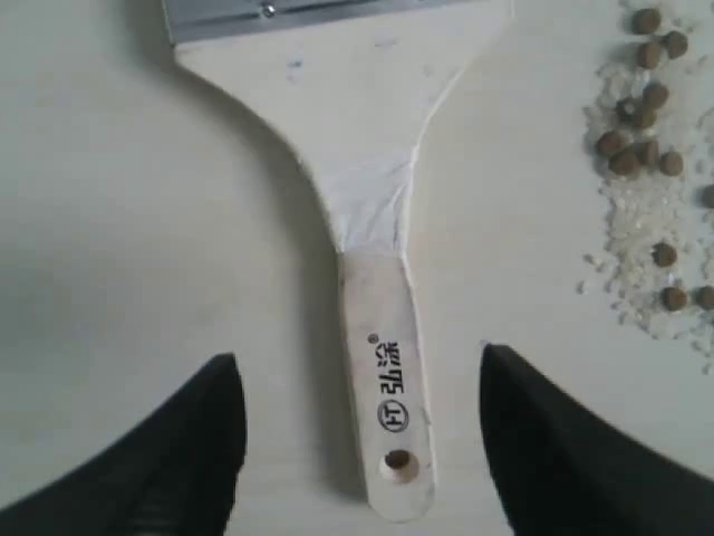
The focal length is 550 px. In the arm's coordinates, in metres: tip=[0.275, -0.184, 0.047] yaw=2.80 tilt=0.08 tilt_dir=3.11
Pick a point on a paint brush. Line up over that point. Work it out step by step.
Paint brush: pixel (375, 223)
Spot straight below the gripper: (348, 290)
Offset right in the image: about 0.009 m
Offset up in the image: about 0.020 m
Image right, in the arm's axes = (cos(yaw), sin(yaw)) = (cos(2.80), sin(2.80)) = (-0.942, 0.335)
Image up, in the arm's axes = (-sin(yaw), cos(yaw)) = (-0.335, -0.942)
Move = offset right * image right + offset up * image up = 0.009 * (-0.942, 0.335) + 0.020 * (-0.335, -0.942) = (-0.015, -0.016) m
New position = tip + move = (0.275, -0.184) + (-0.015, -0.016) = (0.260, -0.200) m
Distance to move = sqrt((-0.015)^2 + (-0.016)^2) = 0.022 m
Lined up before the move (within 0.02 m)? 0.022 >= 0.02, so no
